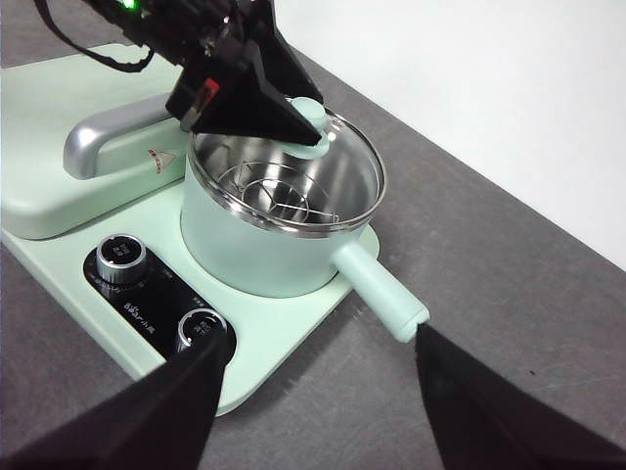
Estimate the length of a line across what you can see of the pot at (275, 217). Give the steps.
Physical size ≈ 14.0 cm
Edges: (203, 267), (371, 216)
Size in pixels = √((371 − 203)² + (267 − 216)²) = 176 px
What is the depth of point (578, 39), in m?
0.564
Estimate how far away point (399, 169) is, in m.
0.641
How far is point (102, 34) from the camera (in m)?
0.631
